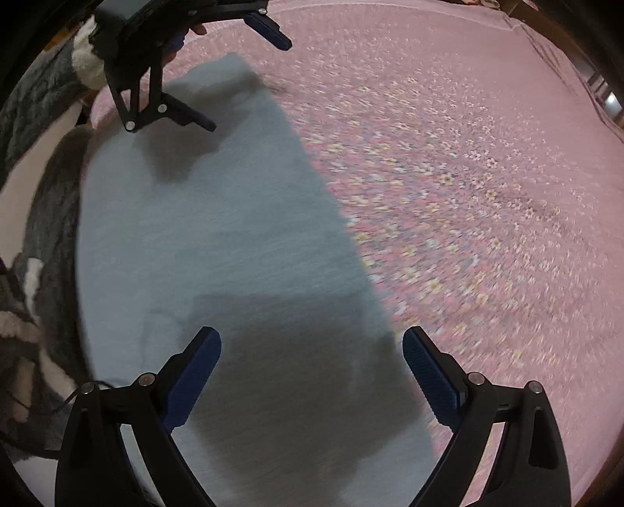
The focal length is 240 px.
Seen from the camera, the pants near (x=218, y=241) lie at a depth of 175 millimeters.
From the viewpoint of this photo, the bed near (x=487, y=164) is 188 millimeters away.
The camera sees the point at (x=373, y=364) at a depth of 149 millimeters.
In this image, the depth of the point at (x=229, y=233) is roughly 176 millimeters.
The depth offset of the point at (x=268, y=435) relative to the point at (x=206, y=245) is -38 millimeters.
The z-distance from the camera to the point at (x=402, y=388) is 143 millimeters.
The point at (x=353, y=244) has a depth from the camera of 168 millimeters.
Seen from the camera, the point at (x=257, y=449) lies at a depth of 134 millimeters.
